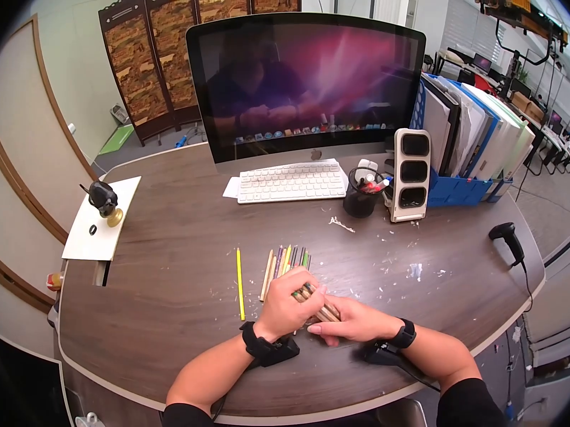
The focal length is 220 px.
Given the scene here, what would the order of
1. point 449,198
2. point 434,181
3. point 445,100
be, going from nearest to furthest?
1. point 445,100
2. point 434,181
3. point 449,198

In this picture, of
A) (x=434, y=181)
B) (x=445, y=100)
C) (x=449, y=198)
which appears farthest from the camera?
(x=449, y=198)

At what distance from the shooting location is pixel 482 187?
0.459 m

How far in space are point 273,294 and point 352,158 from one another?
1.686 feet

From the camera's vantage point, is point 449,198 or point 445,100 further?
point 449,198

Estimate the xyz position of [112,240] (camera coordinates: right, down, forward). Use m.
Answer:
(-0.518, 0.083, 0.501)

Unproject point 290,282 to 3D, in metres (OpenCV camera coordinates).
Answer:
(0.006, 0.096, 0.294)

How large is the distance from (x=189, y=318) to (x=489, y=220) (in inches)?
36.16

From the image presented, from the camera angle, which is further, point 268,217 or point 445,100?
point 268,217

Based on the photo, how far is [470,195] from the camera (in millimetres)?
485

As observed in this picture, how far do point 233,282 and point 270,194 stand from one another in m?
0.241

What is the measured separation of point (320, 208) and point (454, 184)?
38.5cm

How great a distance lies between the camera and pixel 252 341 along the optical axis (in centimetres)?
27.9

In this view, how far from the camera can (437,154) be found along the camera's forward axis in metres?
0.422

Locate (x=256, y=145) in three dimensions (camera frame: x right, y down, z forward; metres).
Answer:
(-0.105, -0.248, 0.773)

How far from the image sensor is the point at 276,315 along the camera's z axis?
0.280 meters

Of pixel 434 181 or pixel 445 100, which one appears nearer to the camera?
pixel 445 100

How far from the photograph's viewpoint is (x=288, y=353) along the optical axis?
30.7 cm

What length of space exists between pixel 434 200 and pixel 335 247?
332 mm

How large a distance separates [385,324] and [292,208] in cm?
34.9

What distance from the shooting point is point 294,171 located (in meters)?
0.594

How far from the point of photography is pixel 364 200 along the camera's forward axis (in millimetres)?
517

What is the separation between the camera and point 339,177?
0.586 metres
